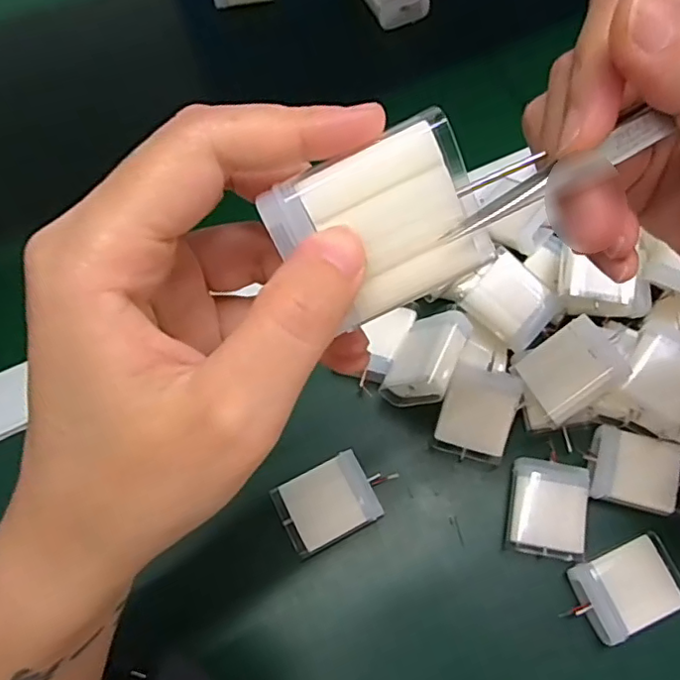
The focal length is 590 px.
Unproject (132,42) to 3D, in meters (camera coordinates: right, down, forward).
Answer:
(-0.421, -0.607, 1.290)

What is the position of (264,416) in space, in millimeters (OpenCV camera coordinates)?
(-16, 17, 129)

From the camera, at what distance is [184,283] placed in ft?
0.556

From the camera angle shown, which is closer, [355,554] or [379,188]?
[379,188]

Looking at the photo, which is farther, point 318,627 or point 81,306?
point 318,627

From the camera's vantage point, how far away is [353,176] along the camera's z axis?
145 millimetres

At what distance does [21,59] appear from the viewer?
50.52 inches

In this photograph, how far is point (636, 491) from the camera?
309mm

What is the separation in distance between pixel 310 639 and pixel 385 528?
71mm

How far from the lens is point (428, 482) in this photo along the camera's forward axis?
1.095ft

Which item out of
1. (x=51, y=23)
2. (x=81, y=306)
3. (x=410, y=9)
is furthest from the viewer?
(x=51, y=23)

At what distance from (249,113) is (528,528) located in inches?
10.26

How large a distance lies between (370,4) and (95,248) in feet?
1.434

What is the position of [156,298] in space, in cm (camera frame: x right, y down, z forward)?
(-4.8, -1.0, 16.2)

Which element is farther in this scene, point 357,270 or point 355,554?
point 355,554

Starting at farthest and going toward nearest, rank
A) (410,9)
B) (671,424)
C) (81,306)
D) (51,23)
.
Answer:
(51,23), (410,9), (671,424), (81,306)

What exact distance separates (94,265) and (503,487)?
26.8 cm

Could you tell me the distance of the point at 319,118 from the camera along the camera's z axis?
0.457ft

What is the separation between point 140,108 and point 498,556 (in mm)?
1300

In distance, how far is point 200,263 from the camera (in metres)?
0.172

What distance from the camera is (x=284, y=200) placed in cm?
14.4

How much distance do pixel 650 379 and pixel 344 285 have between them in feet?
0.735

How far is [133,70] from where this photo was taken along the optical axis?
51.80 inches
